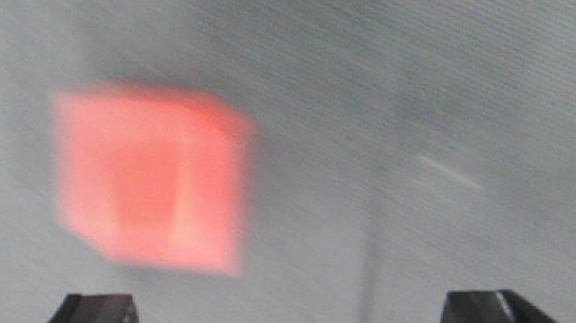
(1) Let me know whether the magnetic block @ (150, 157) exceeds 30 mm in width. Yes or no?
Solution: Yes.
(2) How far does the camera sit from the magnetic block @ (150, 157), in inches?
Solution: 5.6 in.
